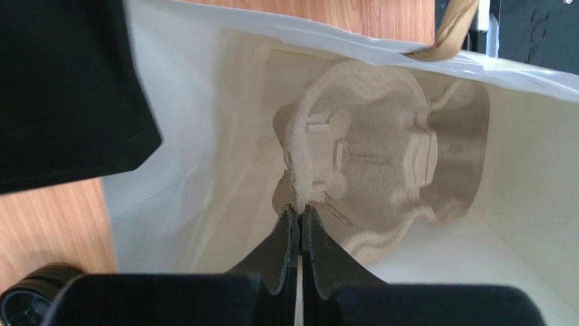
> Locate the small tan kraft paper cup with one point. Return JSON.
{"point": null}
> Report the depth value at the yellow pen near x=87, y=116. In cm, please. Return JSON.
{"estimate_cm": null}
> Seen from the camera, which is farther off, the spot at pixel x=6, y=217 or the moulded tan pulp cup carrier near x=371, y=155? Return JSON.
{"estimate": "spot at pixel x=6, y=217"}
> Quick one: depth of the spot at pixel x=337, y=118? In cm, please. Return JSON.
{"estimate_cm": 17.2}
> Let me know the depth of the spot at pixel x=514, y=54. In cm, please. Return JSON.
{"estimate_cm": 31.3}
